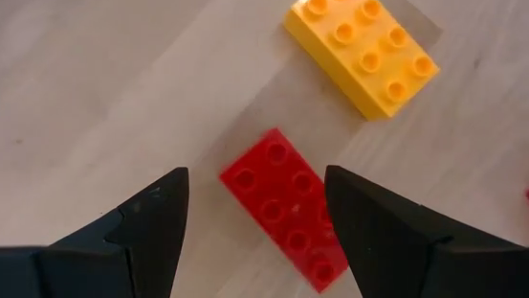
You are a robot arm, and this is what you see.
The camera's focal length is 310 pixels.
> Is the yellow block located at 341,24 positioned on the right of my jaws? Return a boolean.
true
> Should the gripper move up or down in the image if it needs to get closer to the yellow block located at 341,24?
up
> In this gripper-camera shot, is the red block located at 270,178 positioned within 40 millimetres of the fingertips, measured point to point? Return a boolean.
true
